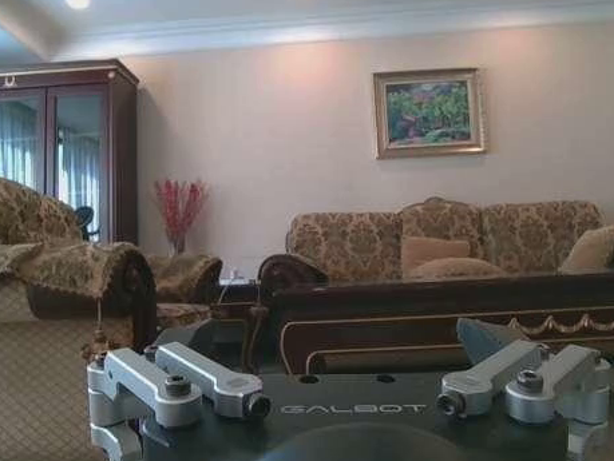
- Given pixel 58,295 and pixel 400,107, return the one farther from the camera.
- Pixel 400,107
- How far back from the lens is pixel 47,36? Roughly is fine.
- Around 4.0 meters
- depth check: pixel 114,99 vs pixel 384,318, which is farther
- Pixel 114,99
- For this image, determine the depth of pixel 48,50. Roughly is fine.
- Around 4.0 meters
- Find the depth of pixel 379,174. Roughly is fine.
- Around 3.8 meters
